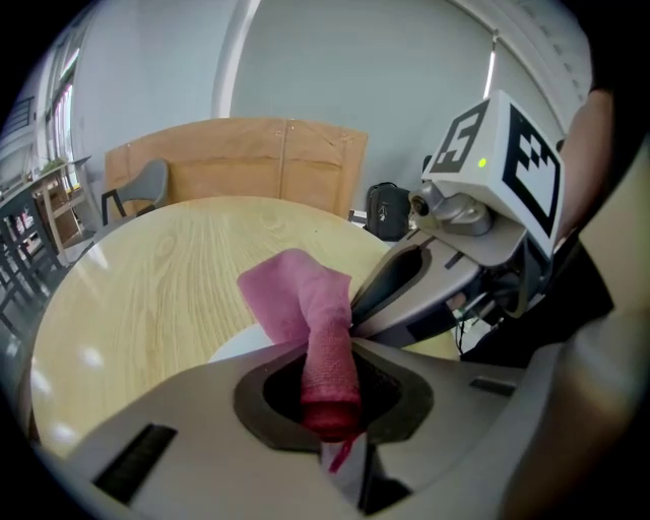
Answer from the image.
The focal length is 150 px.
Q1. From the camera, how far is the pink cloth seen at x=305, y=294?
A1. 0.118 m

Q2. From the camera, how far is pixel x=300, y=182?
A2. 0.771 m

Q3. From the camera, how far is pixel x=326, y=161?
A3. 0.720 m

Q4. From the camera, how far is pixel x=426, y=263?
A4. 0.095 m

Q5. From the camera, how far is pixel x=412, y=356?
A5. 0.064 m

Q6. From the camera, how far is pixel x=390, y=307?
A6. 0.098 m

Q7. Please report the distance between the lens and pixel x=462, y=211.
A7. 0.071 m

